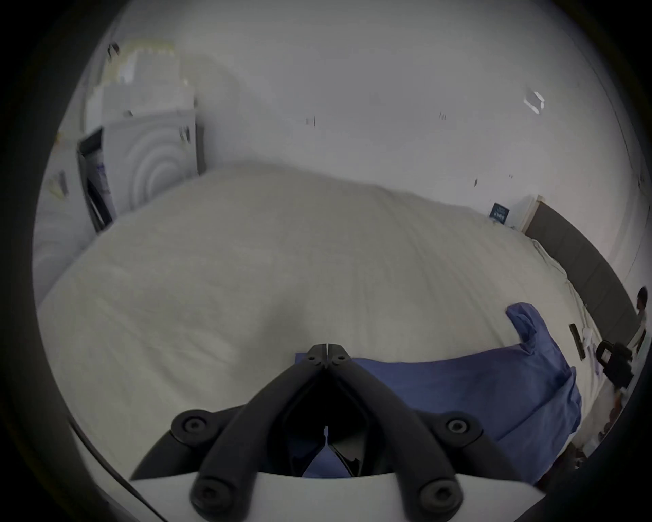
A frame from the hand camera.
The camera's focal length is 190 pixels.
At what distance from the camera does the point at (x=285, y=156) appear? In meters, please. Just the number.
0.895
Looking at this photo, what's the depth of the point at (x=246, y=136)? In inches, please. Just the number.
32.5
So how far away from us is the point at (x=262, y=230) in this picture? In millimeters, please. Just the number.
378
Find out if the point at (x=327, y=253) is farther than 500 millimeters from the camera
no
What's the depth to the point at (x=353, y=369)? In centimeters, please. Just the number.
7.9
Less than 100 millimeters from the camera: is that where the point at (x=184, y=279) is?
no
